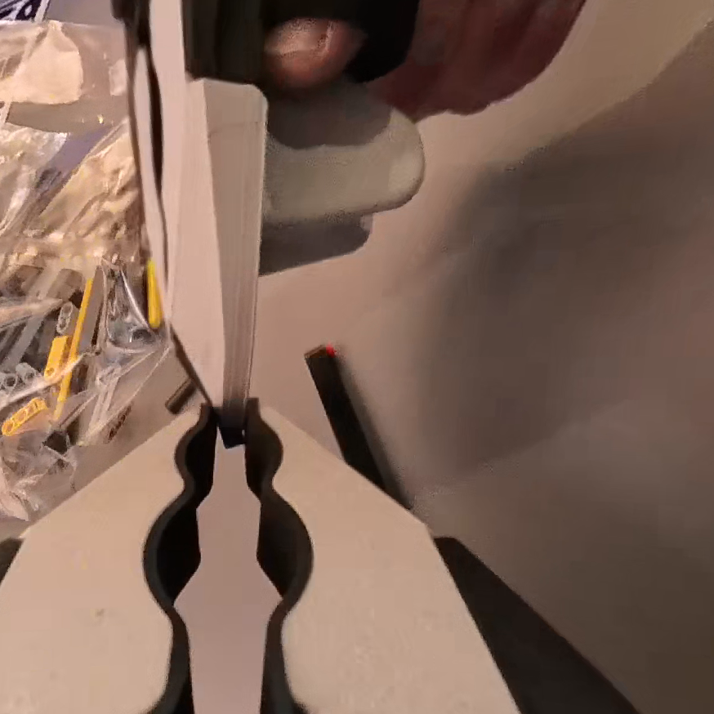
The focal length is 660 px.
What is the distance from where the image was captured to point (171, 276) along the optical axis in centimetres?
14.0

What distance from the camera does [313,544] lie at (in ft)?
0.297

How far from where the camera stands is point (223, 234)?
131 mm

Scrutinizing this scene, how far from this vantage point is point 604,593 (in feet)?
0.575

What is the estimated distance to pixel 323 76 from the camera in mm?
148

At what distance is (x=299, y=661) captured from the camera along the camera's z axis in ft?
0.232

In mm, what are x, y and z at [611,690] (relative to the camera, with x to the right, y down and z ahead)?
(27, 38, 74)

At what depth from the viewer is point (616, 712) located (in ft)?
0.234

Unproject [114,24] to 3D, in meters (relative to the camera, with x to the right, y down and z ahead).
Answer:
(-0.144, -0.183, 0.395)

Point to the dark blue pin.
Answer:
(230, 439)

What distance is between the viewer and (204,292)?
134 mm
